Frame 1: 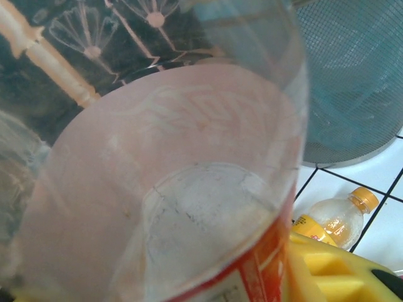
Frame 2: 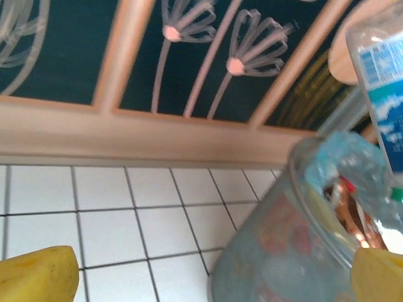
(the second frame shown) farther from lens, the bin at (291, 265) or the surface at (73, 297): bin at (291, 265)
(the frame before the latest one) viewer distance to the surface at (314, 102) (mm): 297
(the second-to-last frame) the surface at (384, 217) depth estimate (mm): 323
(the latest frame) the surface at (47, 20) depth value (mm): 427
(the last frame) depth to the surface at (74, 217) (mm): 518
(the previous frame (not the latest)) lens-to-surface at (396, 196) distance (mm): 330
